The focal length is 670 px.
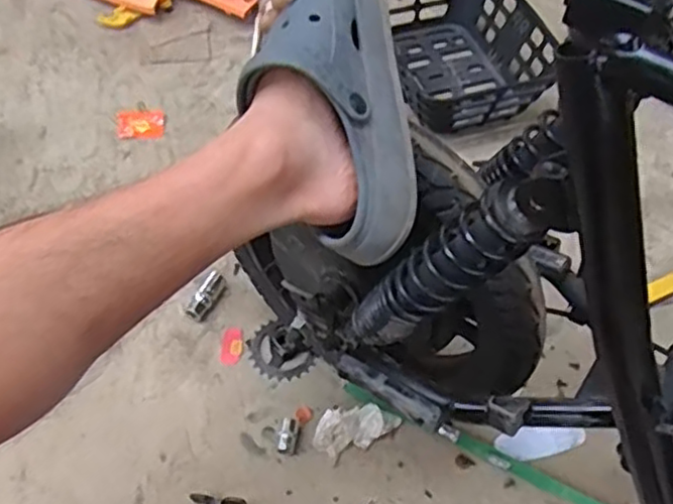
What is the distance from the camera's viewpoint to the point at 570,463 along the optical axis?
79.4 cm

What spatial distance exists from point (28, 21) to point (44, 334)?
102.6cm

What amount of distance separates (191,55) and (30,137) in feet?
0.983

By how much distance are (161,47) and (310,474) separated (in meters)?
0.790

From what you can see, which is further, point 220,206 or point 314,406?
point 314,406

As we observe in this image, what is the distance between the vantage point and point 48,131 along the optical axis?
3.518ft

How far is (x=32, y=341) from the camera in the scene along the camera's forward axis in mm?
376

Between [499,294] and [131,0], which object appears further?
[131,0]

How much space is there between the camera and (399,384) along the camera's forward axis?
1.913 ft

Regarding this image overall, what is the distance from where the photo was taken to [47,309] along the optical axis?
0.380 meters

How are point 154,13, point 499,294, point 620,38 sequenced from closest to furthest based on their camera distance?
point 620,38 < point 499,294 < point 154,13

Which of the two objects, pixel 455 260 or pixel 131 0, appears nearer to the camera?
pixel 455 260

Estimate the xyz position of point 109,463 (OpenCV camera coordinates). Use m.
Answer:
(-0.264, 0.246, 0.792)

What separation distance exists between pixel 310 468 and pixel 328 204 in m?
0.409

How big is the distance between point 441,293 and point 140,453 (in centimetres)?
48.9

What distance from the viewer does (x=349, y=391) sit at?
83.3cm

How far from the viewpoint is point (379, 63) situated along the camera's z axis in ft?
1.643

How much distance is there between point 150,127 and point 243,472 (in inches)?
22.70

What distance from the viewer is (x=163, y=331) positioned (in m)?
0.876

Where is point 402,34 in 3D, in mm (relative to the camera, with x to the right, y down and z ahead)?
(119, -395, 1221)

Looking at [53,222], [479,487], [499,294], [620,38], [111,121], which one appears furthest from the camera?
[111,121]

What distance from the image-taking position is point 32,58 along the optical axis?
1148 millimetres

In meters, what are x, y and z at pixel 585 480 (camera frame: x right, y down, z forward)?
(0.290, 0.266, 0.777)
